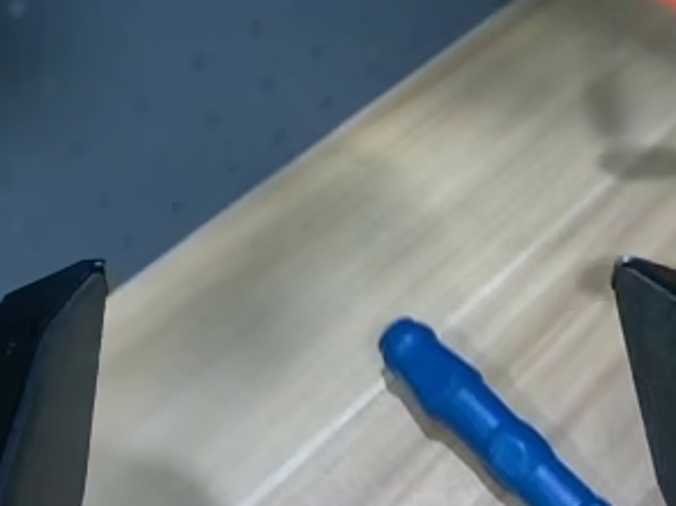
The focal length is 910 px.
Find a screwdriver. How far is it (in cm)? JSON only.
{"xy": [447, 389], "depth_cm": 26.6}
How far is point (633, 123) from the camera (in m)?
0.35
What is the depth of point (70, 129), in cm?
25.5
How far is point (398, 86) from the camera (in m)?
0.38
